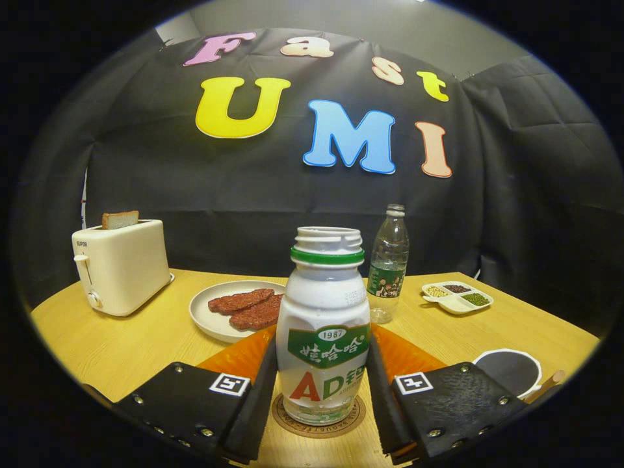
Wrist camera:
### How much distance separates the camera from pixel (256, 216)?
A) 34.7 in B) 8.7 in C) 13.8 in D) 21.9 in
D)

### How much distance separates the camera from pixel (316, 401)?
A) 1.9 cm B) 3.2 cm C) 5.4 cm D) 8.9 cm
D)

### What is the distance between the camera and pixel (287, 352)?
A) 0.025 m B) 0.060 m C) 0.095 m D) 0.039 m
C)

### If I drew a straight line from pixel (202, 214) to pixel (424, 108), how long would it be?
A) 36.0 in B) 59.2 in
A)

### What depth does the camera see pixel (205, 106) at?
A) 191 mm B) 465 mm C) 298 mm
B)

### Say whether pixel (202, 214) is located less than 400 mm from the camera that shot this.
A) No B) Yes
A)

